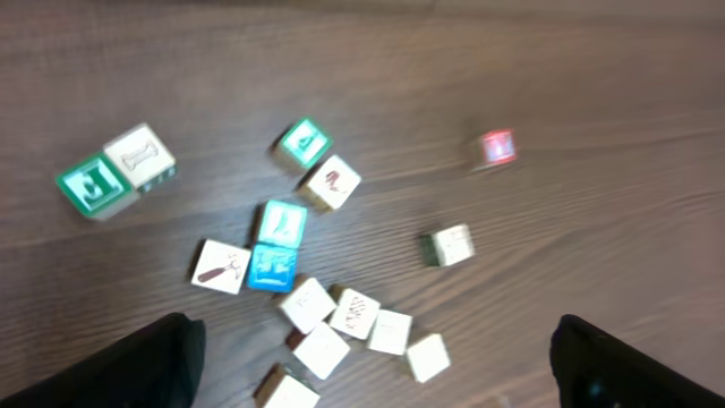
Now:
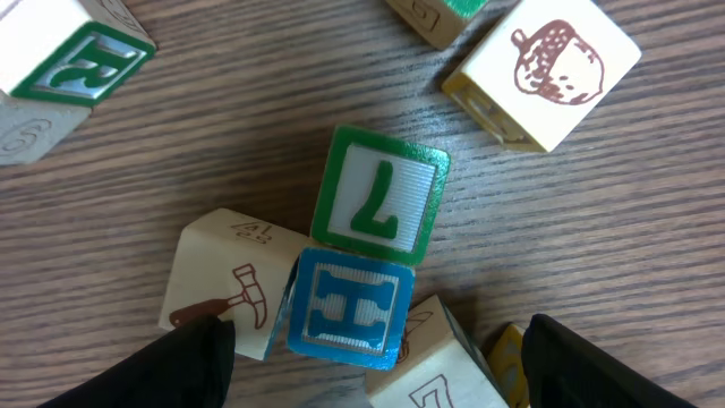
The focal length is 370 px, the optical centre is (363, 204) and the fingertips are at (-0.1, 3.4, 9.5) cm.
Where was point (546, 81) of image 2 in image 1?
[333, 187]
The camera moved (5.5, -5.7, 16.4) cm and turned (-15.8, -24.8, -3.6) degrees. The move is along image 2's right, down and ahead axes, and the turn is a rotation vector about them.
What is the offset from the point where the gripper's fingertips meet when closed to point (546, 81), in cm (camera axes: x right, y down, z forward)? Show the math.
In image 1: (333, 187)
Lens distortion: small
Without the rotation = (333, 187) rotated by (15.8, 24.8, 3.6) degrees = (508, 78)
Disparity in x = 508 - 546 = -38 px
Pixels from centre = 508 - 363 = 145 px
Depth = (focal length * move right - pixels from centre * move ahead) / disparity = (370 * 5.5 - 145 * 16.4) / (-38) = (2035 - 2378) / (-38) = -343 / (-38) = 9.0 cm
Right of the camera = (x - centre x) * depth / focal length = (546 - 363) * 9.0 / 370 = 4.5 cm
Down from the camera = (y - centre y) * depth / focal length = (81 - 204) * 9.0 / 370 = -3.0 cm
From the fingertips = (right, down, depth) - fingertips = (4.5, -3.0, 9.0) - (-0.1, 3.4, 9.5) = (4.6, -6.4, -0.5) cm
Between the fingers? no
